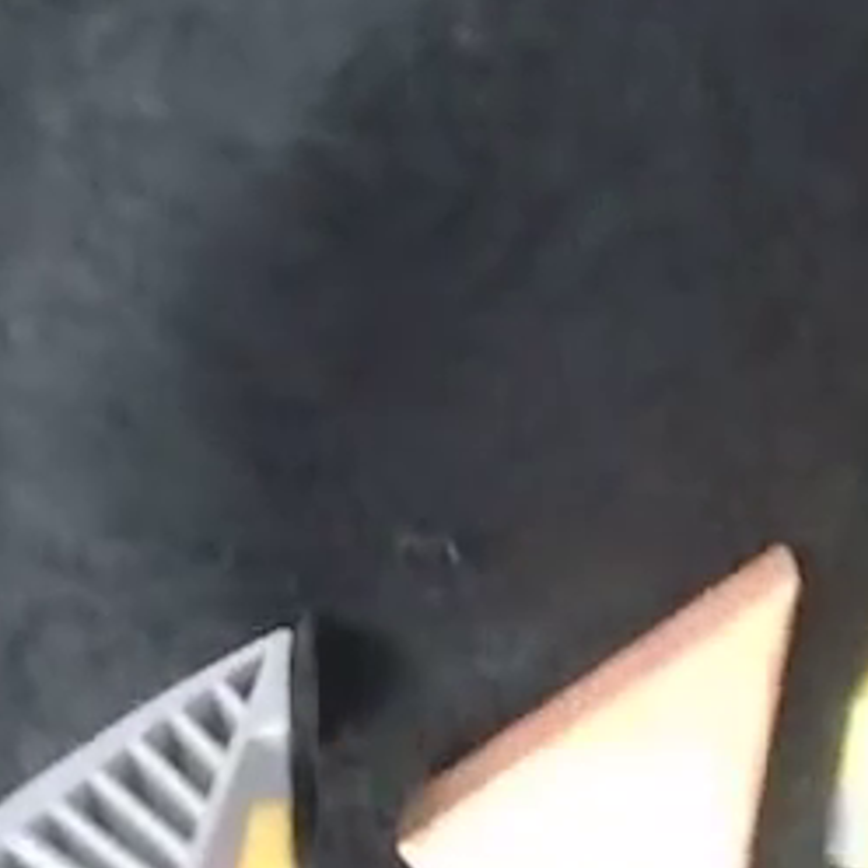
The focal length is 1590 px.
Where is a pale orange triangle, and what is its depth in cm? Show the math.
Location: (607, 848)
Edge pixels: (419, 800), (750, 859)
Size in the image = √((750 − 419)² + (859 − 800)²) = 336 px
True size ≈ 2.4 cm
Depth = focal length × true size / size in the image = 1590 × 2.4 / 336 = 11.4 cm
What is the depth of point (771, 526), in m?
0.111
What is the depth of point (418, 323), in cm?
10.6
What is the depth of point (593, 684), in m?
0.114
